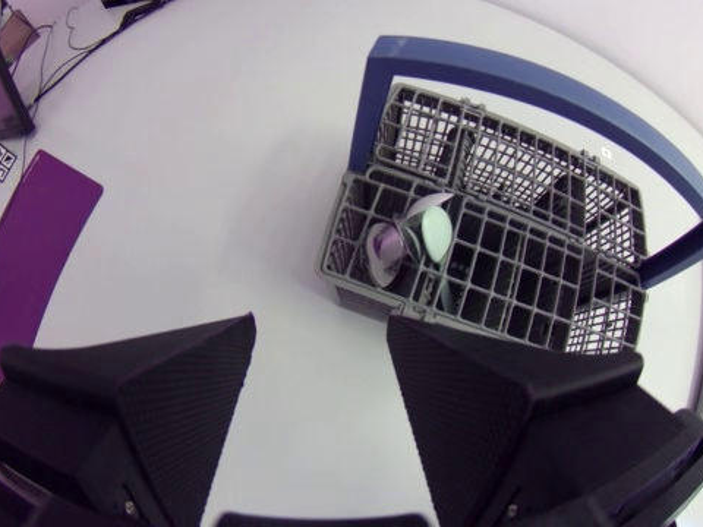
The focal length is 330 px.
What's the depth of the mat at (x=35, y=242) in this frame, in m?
0.307 meters
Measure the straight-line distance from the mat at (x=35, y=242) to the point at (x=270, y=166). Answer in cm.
36.6 centimeters
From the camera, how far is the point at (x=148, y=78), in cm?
38.1 centimeters
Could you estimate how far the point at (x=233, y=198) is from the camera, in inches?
12.5 inches
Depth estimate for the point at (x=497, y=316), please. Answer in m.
0.172 meters
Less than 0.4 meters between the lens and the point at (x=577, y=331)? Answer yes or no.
Yes
